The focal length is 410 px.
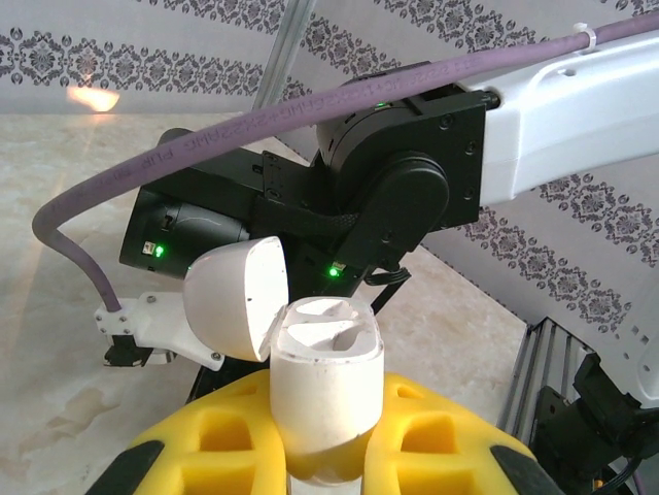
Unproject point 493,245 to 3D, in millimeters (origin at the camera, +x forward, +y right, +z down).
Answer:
(744, 315, -9)

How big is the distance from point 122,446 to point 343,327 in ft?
0.921

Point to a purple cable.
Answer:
(207, 135)

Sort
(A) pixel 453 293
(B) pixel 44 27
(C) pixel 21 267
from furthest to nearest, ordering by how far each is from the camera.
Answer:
(A) pixel 453 293, (B) pixel 44 27, (C) pixel 21 267

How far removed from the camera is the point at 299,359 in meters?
0.066

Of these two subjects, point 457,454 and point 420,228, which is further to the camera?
point 420,228

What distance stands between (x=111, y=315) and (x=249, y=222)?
0.116 m

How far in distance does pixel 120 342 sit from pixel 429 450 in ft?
0.721

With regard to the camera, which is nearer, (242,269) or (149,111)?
(242,269)

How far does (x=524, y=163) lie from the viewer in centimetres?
17.8

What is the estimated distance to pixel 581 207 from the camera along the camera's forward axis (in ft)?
2.142

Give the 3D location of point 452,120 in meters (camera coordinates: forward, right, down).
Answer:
(0.158, 0.051, -0.051)

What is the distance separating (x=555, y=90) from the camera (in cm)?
16.5

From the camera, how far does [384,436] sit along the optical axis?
0.218ft

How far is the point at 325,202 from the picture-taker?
198 mm

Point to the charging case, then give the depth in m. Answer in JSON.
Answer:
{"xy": [324, 383], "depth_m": 0.065}

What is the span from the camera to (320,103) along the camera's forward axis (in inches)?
5.05

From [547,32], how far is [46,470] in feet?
2.599

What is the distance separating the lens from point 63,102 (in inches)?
23.07
